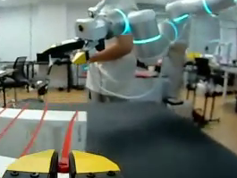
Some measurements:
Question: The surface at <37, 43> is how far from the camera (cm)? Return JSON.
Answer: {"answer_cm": 482.2}

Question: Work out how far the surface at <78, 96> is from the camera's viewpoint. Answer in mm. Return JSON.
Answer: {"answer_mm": 4250}

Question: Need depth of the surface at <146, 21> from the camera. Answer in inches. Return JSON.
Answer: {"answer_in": 23.2}

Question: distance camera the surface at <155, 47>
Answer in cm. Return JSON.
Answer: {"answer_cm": 62.6}

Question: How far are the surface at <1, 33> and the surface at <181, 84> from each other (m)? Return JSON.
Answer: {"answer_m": 4.833}

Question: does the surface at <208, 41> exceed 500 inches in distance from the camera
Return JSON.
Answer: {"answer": false}

